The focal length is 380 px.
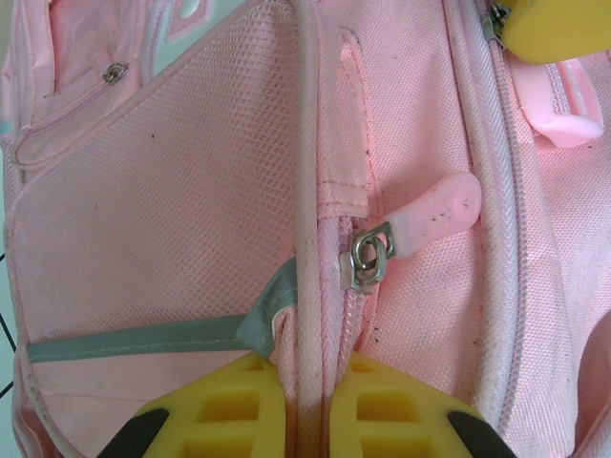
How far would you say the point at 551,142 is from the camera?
117 millimetres

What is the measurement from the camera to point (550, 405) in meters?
0.10

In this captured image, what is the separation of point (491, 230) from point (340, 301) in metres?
0.05

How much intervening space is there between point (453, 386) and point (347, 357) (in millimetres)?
34

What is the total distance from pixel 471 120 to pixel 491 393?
0.07 m

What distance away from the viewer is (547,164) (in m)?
0.12

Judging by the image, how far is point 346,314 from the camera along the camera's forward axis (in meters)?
0.08

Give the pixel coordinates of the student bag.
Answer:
(162,219)

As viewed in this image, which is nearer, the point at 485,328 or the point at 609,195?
the point at 485,328

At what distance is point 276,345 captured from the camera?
0.256ft

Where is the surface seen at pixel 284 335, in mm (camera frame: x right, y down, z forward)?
(-4, 21, 76)

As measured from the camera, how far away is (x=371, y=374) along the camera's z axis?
0.08 m

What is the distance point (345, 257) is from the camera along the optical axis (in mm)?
82

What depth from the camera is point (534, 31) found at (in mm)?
99

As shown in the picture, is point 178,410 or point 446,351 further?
point 446,351

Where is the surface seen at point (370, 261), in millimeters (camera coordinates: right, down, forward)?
(15, 7, 85)
